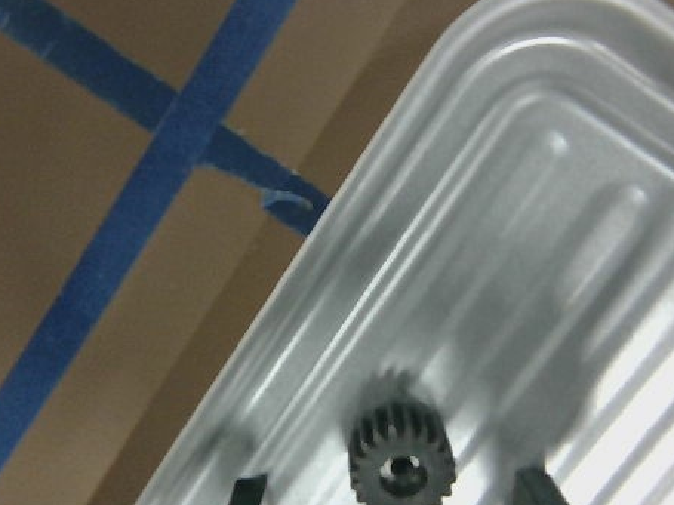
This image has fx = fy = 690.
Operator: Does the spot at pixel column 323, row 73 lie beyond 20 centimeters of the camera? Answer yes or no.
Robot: No
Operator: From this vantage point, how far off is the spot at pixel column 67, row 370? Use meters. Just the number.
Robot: 0.150
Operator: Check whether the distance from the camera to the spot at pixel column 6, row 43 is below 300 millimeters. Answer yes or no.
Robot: Yes
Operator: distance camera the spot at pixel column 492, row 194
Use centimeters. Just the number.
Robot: 13.9
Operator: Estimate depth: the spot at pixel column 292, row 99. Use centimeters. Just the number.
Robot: 13.8
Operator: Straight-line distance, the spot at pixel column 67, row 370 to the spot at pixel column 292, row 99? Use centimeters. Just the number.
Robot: 7.6
